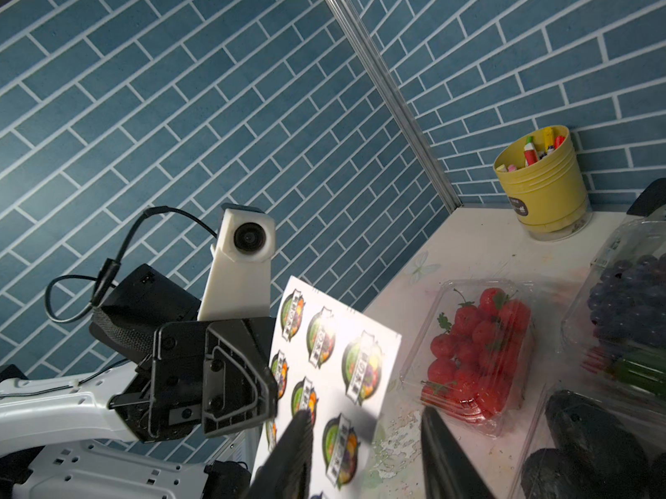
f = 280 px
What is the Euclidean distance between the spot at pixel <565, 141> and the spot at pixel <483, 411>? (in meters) around 0.381m
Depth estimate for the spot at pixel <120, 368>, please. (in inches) around 11.5in
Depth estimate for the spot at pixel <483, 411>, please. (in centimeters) around 31.0cm
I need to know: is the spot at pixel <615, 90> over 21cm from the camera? yep
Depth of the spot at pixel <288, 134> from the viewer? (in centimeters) around 68.6cm
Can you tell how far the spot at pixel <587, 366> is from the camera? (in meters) around 0.269m
